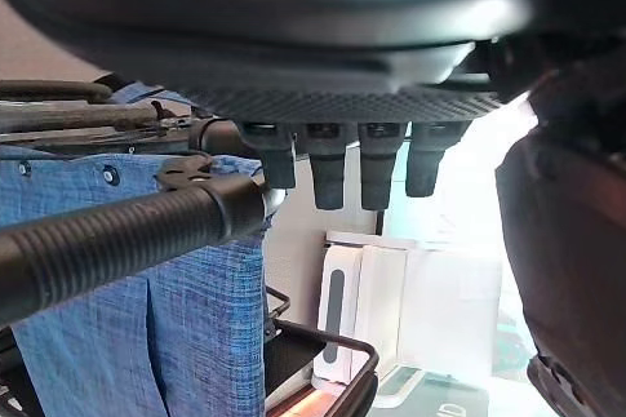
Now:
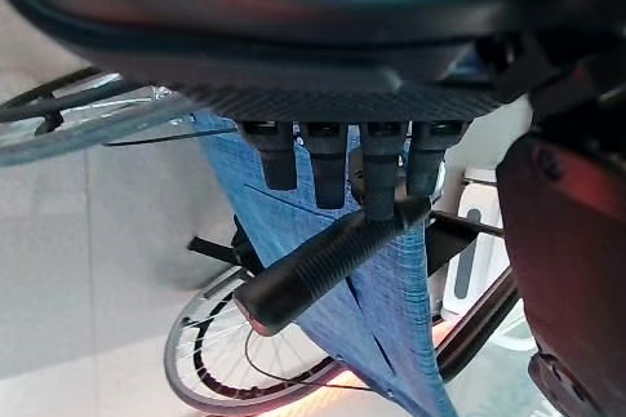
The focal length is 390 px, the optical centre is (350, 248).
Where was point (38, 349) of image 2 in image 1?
out of view
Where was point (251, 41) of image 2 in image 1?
on the gripper
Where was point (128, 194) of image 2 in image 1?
out of view
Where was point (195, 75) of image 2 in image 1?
on the gripper
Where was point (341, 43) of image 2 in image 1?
on the gripper
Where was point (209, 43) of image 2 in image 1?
on the gripper
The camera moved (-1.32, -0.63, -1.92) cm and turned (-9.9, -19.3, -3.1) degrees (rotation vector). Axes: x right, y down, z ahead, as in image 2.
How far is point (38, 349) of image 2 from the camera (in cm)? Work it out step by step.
Match in image 1: out of view, so can't triangulate
Depth by eye ≈ 76.8 cm
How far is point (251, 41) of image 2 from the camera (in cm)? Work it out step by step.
Match in image 1: it moves with the camera, so can't triangulate
Depth by eye ≈ 5.1 cm
